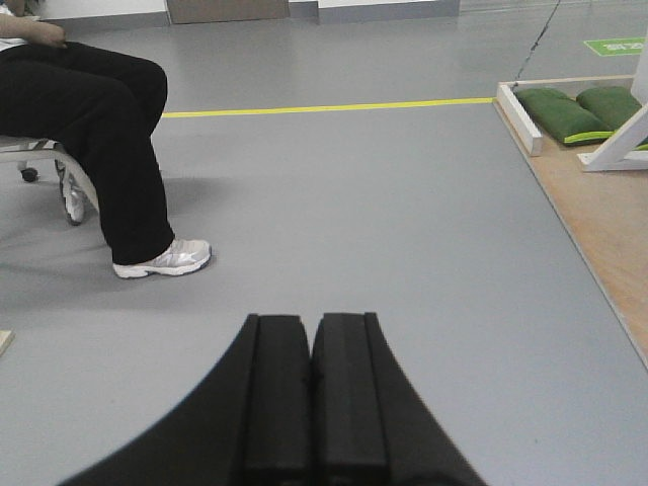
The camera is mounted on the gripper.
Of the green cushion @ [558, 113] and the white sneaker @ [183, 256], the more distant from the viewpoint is the green cushion.
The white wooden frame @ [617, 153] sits 65 in from the camera.
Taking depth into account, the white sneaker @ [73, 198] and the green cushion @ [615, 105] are 78 in apart.
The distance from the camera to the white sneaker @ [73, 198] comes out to 67 in.
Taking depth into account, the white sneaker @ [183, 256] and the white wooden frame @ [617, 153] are 56 in apart.
